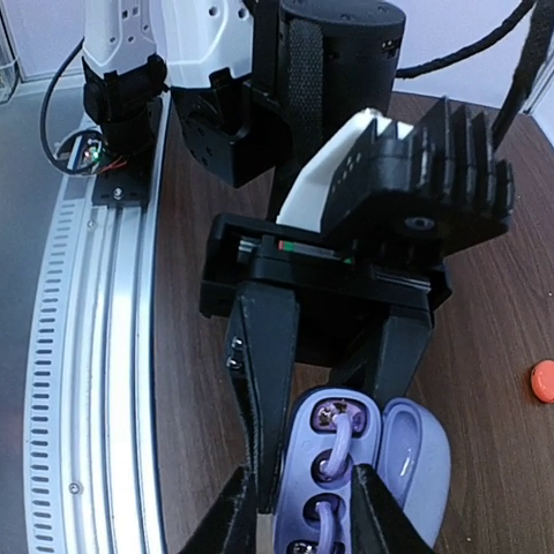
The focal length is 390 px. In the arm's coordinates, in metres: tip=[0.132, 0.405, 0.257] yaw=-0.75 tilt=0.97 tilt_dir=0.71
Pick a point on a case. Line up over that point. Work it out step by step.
Case: pixel (309, 462)
Where the gripper would land: (297, 484)
Gap right in the picture ≈ 0.003 m
Gap up in the picture ≈ 0.007 m
Picture right, in the arm's axes = (cos(yaw), sin(yaw)) = (cos(-0.75), sin(-0.75)) = (0.732, -0.682)
Picture up, in the arm's axes = (-sin(yaw), cos(yaw)) = (0.682, 0.732)
Move = gap right · picture right + gap up · picture up = 0.003 · (0.732, -0.682) + 0.007 · (0.682, 0.732) = (0.007, 0.003) m
New position = tip + move = (0.132, 0.405) + (0.007, 0.003) = (0.139, 0.408) m
Distance to move = √(0.007² + 0.003²) = 0.008 m
Lined up to begin with (within 0.02 m)? 0.008 < 0.02, so yes
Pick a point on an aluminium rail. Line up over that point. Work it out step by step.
Aluminium rail: pixel (96, 346)
Where the gripper would land: (297, 484)
Gap right in the picture ≈ -0.159 m
Gap up in the picture ≈ 0.116 m
Picture right, in the arm's axes = (cos(yaw), sin(yaw)) = (cos(-0.75), sin(-0.75)) = (0.732, -0.682)
Picture up, in the arm's axes = (-sin(yaw), cos(yaw)) = (0.682, 0.732)
Move = gap right · picture right + gap up · picture up = -0.159 · (0.732, -0.682) + 0.116 · (0.682, 0.732) = (-0.037, 0.193) m
New position = tip + move = (0.132, 0.405) + (-0.037, 0.193) = (0.095, 0.598) m
Distance to move = √((-0.037)² + 0.193²) = 0.197 m
Lined up to begin with (within 0.02 m)? 0.197 ≥ 0.02, so no
